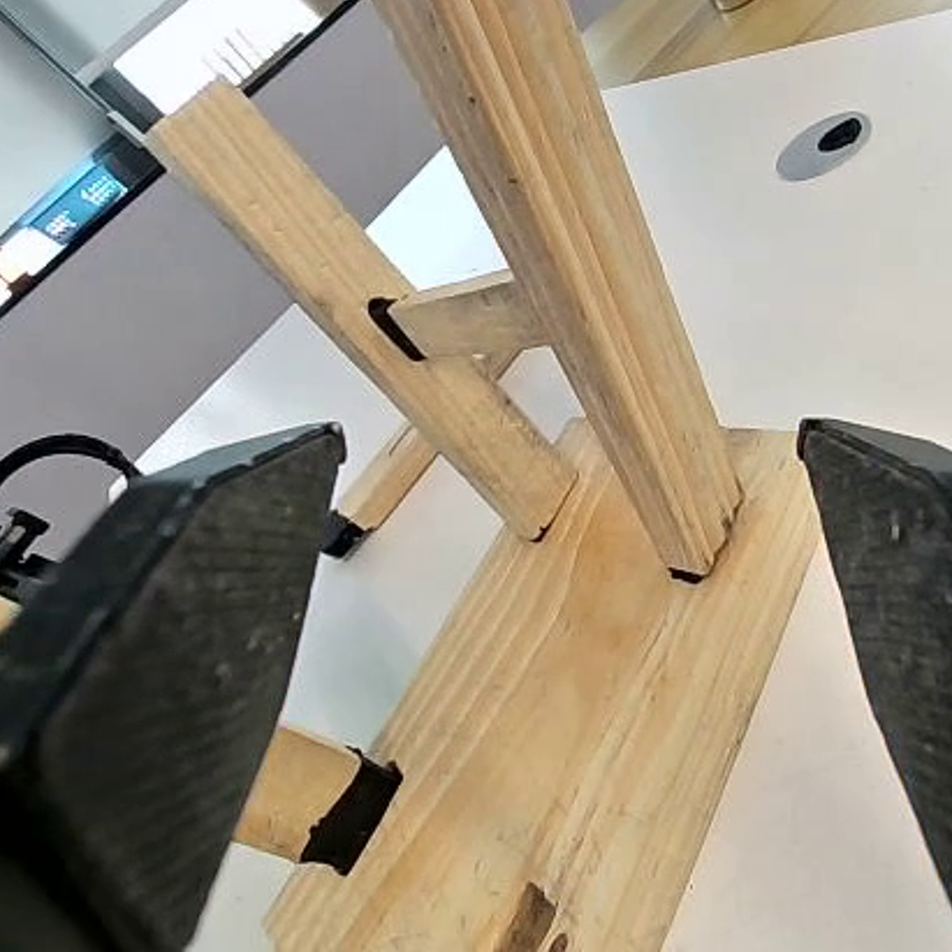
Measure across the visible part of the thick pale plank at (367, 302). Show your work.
Real size: about 21.0 cm
Endpoints: (183, 107), (558, 504)
Size in the image = sqrt((558 - 183)^2 + (504 - 107)^2) = 546 px
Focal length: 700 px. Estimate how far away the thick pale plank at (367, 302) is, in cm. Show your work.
Depth = focal length * real size / size in the image = 700 * 21.0 / 546 = 26.9 cm
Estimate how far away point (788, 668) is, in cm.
21.3
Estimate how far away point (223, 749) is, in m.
0.071
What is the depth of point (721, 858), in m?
0.191
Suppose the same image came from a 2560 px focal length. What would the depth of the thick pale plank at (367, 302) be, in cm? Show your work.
Depth = focal length * real size / size in the image = 2560 * 21.0 / 546 = 98.5 cm
